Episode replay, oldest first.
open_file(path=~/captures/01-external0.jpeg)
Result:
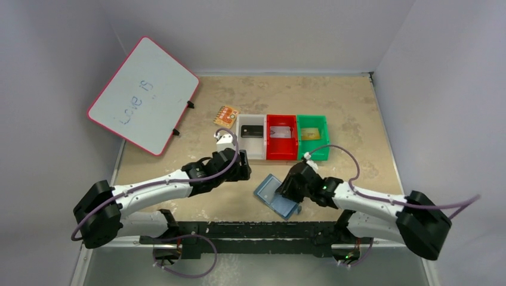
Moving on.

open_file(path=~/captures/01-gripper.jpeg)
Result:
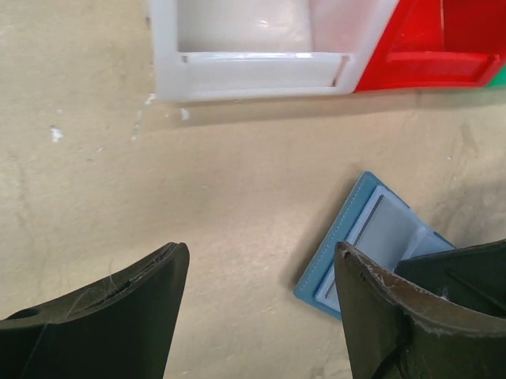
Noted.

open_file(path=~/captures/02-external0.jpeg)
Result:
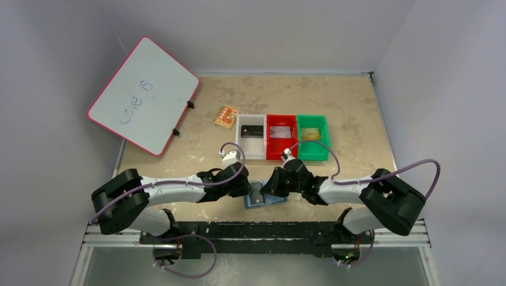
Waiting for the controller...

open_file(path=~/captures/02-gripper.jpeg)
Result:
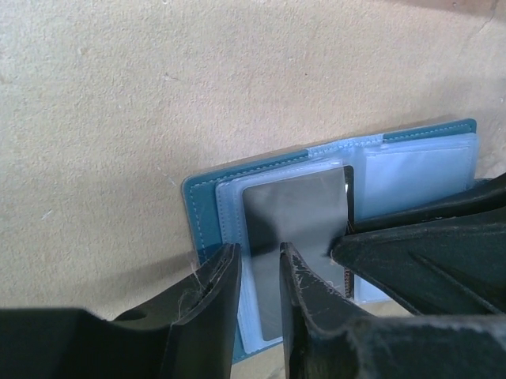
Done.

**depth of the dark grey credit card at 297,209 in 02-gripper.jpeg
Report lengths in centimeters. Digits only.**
15.9

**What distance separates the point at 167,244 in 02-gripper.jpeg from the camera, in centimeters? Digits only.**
14.5

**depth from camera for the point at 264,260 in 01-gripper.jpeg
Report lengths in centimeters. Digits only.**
23.8

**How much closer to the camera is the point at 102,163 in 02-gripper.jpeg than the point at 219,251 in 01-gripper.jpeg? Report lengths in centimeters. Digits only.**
10.3

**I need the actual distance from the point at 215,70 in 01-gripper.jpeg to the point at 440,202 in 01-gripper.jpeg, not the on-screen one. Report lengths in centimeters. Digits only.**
22.4

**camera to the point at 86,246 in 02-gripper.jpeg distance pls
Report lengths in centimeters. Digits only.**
13.1

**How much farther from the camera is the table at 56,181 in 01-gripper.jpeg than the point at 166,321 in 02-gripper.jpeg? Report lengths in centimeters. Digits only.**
12.9

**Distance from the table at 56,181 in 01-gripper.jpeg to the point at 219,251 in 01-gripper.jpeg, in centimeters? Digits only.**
10.3

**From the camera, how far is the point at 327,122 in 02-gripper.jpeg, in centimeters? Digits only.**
15.8

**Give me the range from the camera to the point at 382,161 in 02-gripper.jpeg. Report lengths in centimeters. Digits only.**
16.7

